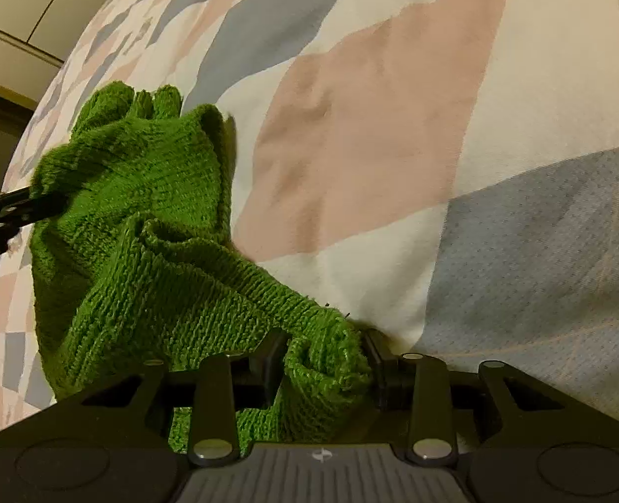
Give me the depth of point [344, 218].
15.5 cm.
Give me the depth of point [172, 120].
20.6 cm.
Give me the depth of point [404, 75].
15.1 cm.
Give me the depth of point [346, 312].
14.2 cm.
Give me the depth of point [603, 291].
8.5 cm.
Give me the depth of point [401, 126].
14.7 cm.
